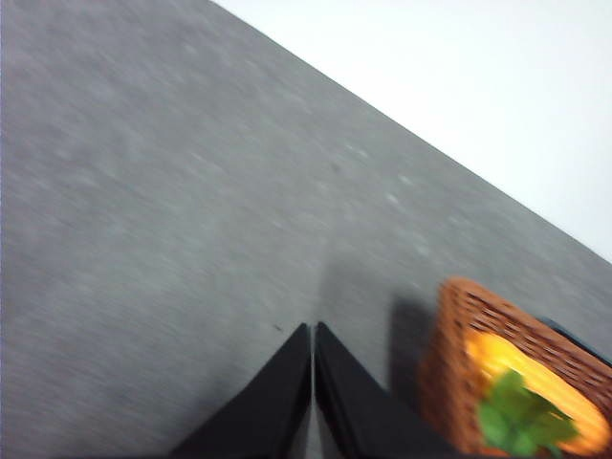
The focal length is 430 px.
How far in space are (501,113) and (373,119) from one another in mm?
211

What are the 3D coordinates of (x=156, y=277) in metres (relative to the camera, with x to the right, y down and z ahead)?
(-0.096, 0.029, 0.258)

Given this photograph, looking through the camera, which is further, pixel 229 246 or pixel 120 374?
pixel 229 246

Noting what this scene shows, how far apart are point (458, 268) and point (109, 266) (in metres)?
0.352

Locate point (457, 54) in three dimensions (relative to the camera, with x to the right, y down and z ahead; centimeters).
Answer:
(21.4, -26.8, 67.2)

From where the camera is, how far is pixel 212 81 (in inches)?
19.00

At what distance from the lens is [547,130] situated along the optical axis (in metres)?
0.712

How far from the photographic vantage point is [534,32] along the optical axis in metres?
0.640

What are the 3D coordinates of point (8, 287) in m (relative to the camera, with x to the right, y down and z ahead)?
(-0.149, 0.028, 0.209)

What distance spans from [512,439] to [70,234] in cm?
27.3

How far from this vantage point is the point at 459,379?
0.228 meters

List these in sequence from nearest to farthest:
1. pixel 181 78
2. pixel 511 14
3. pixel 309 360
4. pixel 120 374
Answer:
pixel 309 360, pixel 120 374, pixel 181 78, pixel 511 14

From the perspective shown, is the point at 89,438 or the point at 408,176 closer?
the point at 89,438

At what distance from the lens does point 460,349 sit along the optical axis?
0.246 meters

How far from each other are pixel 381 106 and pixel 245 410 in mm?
706

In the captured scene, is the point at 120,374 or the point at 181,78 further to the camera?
the point at 181,78

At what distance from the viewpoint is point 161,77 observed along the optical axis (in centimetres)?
42.7

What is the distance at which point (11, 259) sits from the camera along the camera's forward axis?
21.9cm

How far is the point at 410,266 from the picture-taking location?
42.1 cm

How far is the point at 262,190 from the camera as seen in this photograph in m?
0.381

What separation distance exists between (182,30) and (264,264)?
0.376m

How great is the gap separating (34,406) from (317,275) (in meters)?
0.200

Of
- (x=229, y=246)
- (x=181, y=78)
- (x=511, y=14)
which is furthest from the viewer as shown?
(x=511, y=14)
